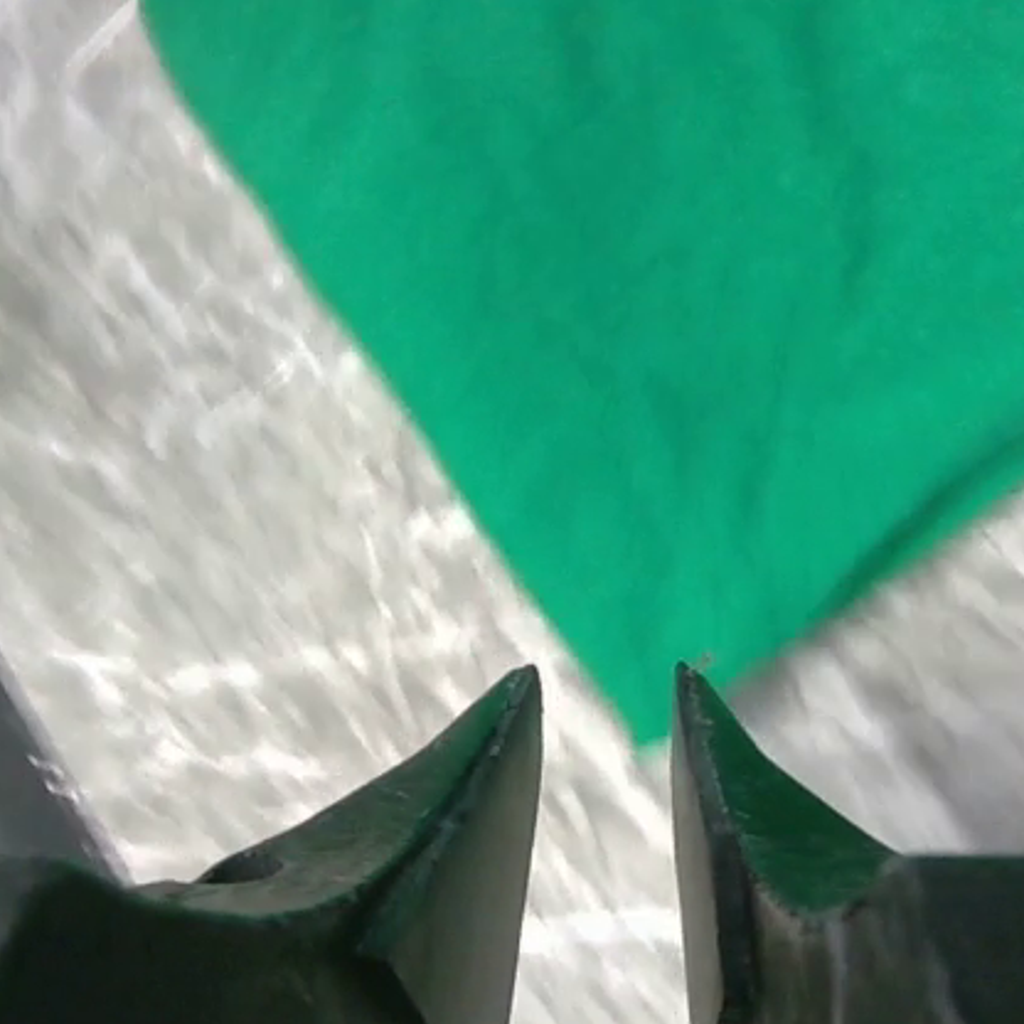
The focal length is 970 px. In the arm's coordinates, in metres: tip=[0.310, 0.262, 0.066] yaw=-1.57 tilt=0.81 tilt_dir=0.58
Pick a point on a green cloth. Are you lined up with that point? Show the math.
Green cloth: pixel (734, 284)
Spot straight below the gripper: (752, 610)
Gap right in the picture ≈ -0.004 m
Gap up in the picture ≈ 0.063 m
Picture right, in the arm's axes = (cos(yaw), sin(yaw)) = (cos(-1.57), sin(-1.57)) = (0.001, -1.000)
Picture up, in the arm's axes = (-sin(yaw), cos(yaw)) = (1.000, 0.001)
Move = gap right × picture right + gap up × picture up = -0.004 × (0.001, -1.000) + 0.063 × (1.000, 0.001) = (0.063, 0.004) m
New position = tip + move = (0.310, 0.262) + (0.063, 0.004) = (0.373, 0.266) m
Distance to move = √(0.063² + 0.004²) = 0.063 m
Lined up (within 0.02 m)? 0.063 ≥ 0.02, so no
